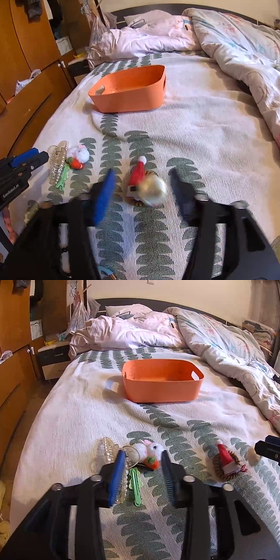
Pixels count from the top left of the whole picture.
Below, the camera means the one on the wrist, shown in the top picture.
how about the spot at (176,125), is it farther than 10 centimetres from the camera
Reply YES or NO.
YES.
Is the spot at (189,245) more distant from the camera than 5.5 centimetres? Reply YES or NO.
YES.
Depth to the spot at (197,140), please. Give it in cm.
21.7
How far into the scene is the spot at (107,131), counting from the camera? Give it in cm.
28.7
